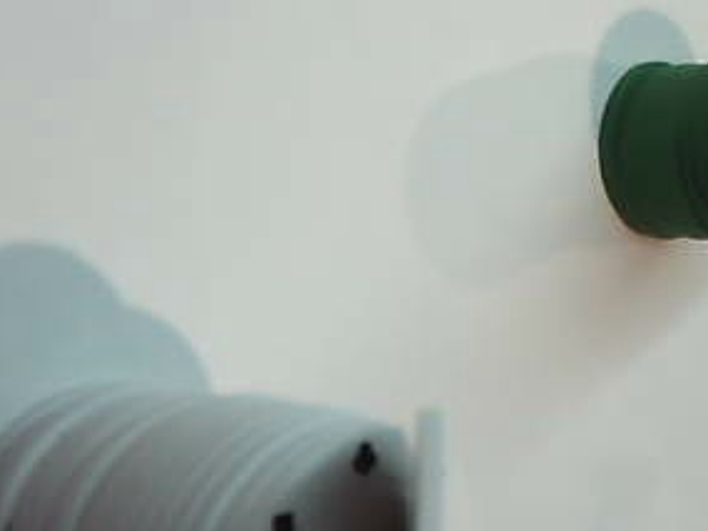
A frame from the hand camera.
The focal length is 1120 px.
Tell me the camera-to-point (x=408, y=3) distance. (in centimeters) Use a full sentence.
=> From where the picture was taken, point (x=408, y=3) is about 19.7 centimeters away.
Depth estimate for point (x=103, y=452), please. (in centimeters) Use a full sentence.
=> Measured from the camera, point (x=103, y=452) is 14.3 centimeters away.
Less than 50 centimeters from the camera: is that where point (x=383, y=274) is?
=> Yes.
